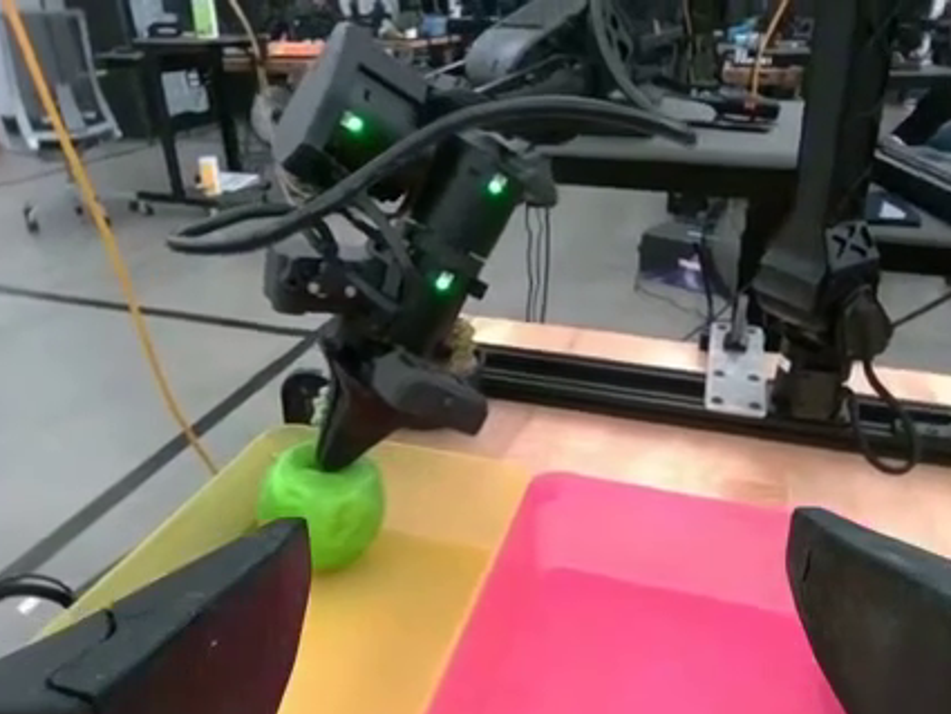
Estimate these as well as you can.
What distance along the pointing axis separates the jaws from the yellow plastic tray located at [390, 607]?

0.273 m

Tell me the sideways offset of the yellow plastic tray relative to the end effector.

left 0.064 m

In the gripper's own coordinates, how far up or down is the yellow plastic tray from its approach axis?

down 0.205 m

